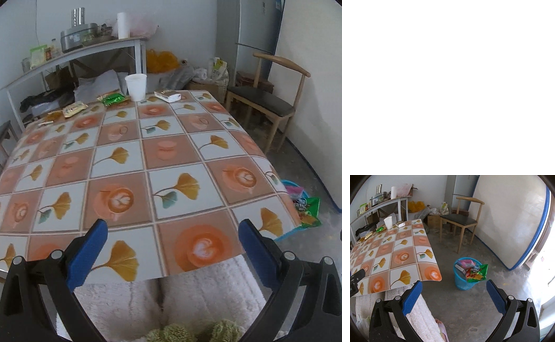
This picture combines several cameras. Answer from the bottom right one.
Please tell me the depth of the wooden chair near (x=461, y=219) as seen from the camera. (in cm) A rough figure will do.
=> The wooden chair near (x=461, y=219) sits about 86cm away.
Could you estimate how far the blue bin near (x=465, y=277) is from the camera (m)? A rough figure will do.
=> It's roughly 0.55m from the lens.
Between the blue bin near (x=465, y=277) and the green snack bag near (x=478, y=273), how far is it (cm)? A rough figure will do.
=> approx 9cm
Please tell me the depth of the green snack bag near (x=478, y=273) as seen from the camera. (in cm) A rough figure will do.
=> About 55cm from the camera.
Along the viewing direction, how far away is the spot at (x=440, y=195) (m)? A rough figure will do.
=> That's 1.62m.
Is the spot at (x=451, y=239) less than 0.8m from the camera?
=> nope
